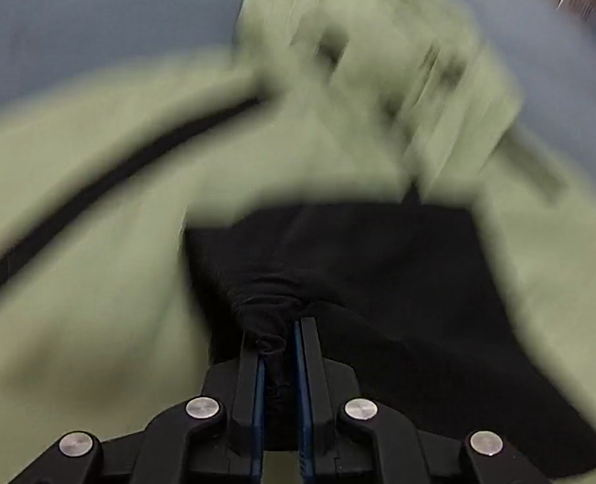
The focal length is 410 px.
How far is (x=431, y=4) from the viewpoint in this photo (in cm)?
35.8

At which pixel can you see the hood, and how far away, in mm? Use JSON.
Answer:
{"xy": [373, 44], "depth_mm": 282}

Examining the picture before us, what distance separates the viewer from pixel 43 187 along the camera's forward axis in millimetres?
177

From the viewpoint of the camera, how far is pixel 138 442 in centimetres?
7.1

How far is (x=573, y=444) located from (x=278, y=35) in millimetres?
317

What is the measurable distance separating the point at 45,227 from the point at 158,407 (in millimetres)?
99

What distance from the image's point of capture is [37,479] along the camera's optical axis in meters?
0.052

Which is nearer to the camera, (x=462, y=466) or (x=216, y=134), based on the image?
(x=462, y=466)

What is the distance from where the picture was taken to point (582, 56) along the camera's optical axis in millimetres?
532

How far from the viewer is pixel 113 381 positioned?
5.67 inches

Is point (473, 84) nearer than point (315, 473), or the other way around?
point (315, 473)

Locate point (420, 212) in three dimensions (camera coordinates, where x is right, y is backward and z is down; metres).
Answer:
(0.068, -0.220, -0.016)

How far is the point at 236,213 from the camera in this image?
0.198m

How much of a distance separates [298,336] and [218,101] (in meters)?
0.167

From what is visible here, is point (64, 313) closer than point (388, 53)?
Yes

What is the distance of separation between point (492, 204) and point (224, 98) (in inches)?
7.58

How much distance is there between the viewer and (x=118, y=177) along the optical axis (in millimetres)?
188

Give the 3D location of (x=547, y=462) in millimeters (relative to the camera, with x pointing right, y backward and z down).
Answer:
(139, -168, 122)
